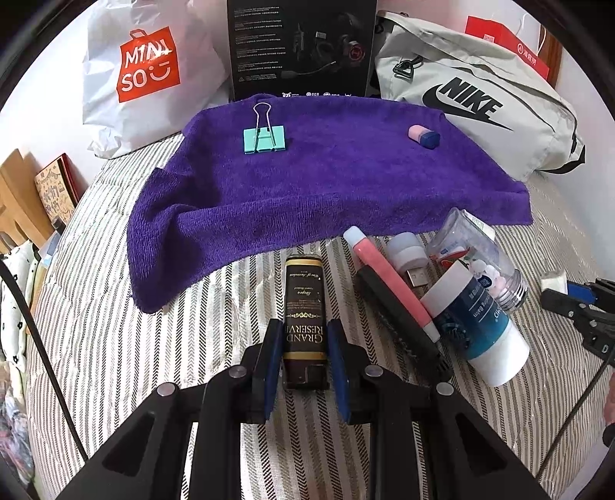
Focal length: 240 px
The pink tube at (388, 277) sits 13 centimeters from the camera.
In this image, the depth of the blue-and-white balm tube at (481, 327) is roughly 9 centimeters.
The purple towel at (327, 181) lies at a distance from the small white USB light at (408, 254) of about 10 centimeters.
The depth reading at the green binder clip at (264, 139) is 21 centimeters.
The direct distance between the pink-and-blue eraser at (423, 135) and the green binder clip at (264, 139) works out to 19 centimeters.
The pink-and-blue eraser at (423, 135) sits 23 centimeters from the camera.
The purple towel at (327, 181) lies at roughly 19 centimeters from the camera.
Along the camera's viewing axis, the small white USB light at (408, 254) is 13 centimeters out.
